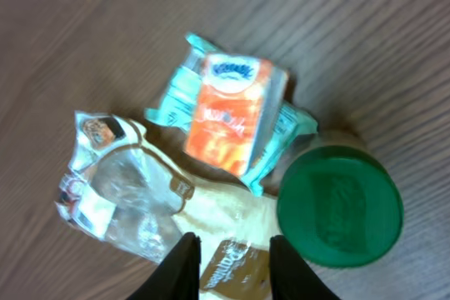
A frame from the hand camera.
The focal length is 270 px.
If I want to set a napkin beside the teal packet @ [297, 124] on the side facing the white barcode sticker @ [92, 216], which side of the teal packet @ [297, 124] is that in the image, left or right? left
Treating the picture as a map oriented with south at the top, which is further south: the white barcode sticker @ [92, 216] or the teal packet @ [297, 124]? the teal packet
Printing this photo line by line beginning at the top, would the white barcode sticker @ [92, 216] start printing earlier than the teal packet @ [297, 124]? no
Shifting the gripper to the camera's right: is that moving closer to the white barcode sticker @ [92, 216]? no
